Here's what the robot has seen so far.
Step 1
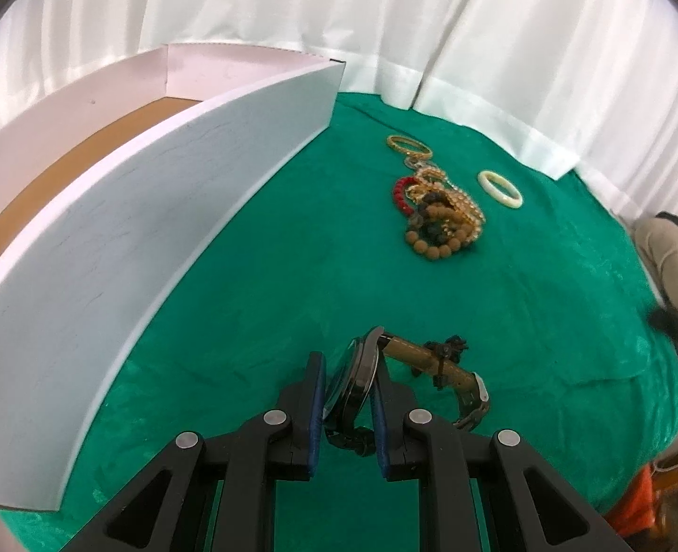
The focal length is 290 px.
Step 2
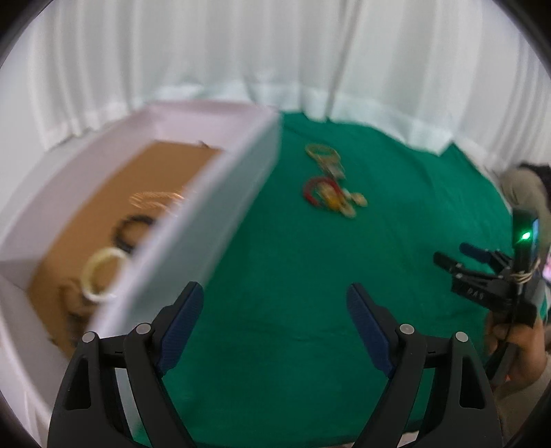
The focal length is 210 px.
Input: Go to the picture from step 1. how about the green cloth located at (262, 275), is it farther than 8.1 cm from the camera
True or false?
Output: True.
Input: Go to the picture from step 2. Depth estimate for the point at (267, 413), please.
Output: 14.6 cm.
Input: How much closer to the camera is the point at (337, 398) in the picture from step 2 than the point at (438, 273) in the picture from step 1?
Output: 8.2 cm.
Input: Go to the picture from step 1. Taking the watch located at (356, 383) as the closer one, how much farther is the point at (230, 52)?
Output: 18.2 cm.
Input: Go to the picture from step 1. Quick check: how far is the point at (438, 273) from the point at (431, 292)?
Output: 2.5 cm.
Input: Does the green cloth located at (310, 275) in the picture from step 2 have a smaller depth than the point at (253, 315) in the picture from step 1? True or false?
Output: False.
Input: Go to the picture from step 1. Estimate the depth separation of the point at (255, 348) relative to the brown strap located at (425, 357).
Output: 3.4 cm.
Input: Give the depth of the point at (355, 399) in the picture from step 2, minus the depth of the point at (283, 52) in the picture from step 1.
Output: -13.0 cm.
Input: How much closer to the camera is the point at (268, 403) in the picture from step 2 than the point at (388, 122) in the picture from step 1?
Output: 29.5 cm.
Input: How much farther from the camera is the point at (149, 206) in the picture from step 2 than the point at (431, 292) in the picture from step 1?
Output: 6.1 cm.
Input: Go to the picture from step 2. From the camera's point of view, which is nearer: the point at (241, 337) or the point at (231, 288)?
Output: The point at (241, 337).
